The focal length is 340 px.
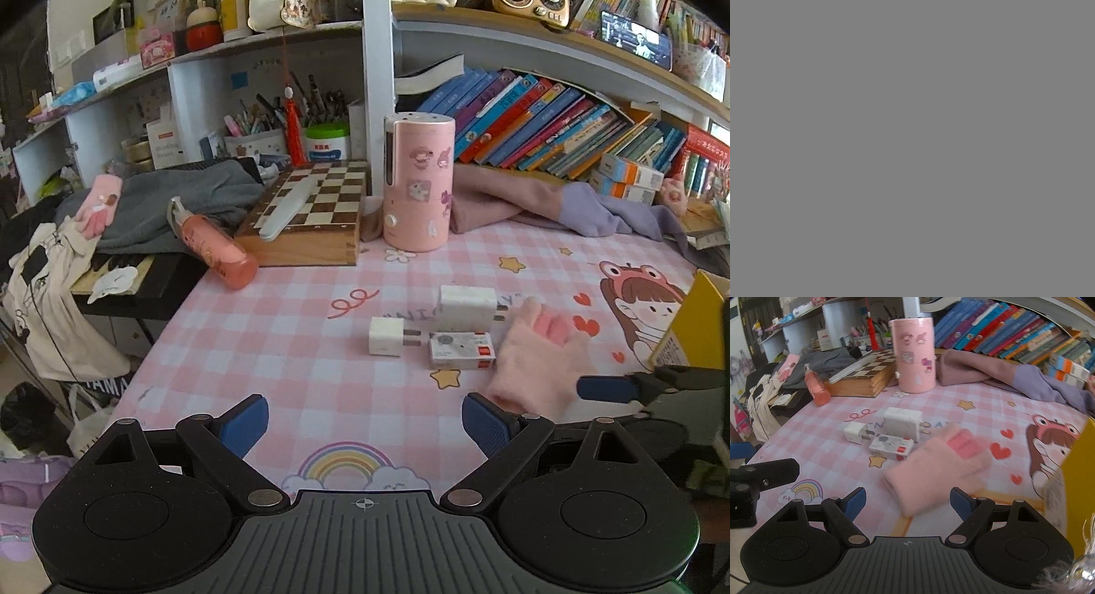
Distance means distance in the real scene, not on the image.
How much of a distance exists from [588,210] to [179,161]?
0.803 metres

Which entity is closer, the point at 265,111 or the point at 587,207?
the point at 587,207

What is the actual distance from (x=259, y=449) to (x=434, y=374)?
15.2 centimetres

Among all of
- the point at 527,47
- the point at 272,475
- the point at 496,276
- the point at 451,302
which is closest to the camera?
the point at 272,475

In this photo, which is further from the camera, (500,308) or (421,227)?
(421,227)

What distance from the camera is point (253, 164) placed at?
0.565 m

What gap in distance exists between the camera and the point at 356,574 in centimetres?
4.2

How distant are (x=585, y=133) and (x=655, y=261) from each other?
267mm

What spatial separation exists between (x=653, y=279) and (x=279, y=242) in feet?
1.718

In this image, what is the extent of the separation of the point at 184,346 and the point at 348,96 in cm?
63.1

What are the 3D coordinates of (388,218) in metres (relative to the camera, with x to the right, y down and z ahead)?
(0.026, -0.117, 0.401)

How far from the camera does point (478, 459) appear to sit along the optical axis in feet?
0.712

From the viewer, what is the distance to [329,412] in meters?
0.253

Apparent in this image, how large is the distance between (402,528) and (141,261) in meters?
0.487

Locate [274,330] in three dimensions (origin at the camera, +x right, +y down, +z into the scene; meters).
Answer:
(-0.089, 0.015, 0.320)

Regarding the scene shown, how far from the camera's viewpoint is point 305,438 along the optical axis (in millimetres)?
236

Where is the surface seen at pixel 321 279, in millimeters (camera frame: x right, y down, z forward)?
(-50, -41, 378)

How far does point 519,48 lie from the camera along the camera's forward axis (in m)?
0.489

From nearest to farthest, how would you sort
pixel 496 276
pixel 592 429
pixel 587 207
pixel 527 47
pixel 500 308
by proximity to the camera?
pixel 592 429, pixel 500 308, pixel 496 276, pixel 587 207, pixel 527 47

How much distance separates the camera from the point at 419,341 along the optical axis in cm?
29.4

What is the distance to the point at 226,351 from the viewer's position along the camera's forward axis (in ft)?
0.982

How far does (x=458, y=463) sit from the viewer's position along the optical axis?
217 millimetres

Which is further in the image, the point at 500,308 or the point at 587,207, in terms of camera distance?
the point at 587,207
